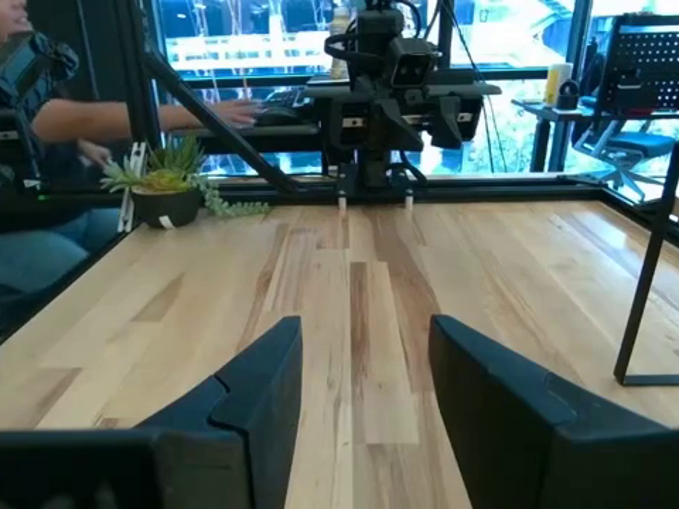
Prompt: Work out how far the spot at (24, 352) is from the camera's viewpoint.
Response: Roughly 392 millimetres.

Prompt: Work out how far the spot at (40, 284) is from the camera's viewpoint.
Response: Roughly 535 millimetres.

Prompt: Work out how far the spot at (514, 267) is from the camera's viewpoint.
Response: Roughly 535 millimetres.

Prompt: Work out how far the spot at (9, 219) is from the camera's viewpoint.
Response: Roughly 760 millimetres.

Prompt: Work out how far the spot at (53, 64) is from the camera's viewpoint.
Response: Roughly 793 millimetres.

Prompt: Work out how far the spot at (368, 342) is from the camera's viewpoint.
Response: Roughly 403 millimetres.

